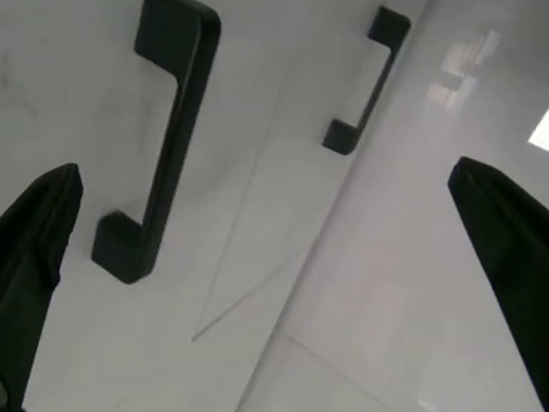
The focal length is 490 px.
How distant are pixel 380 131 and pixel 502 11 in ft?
0.484

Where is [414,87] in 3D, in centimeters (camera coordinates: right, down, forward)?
(13.4, -11.5, 48.1)

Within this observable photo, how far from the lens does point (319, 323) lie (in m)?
0.616

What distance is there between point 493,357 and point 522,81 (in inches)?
11.19

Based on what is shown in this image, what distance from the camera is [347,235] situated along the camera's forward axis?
56.0 cm

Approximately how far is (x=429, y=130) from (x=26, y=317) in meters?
0.459

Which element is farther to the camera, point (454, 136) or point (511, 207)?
point (454, 136)

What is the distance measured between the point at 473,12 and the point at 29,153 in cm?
43.0

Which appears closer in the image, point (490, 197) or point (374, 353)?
point (490, 197)

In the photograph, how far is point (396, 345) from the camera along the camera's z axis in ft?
1.902

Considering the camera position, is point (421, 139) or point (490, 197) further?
point (421, 139)

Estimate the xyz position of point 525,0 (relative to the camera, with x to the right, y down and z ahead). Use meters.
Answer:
(0.211, -0.173, 0.426)

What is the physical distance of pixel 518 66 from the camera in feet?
1.454

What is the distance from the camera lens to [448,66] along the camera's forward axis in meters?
0.464

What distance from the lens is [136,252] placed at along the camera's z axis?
0.575ft

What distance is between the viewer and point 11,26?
0.334 ft

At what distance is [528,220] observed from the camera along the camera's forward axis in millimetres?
103
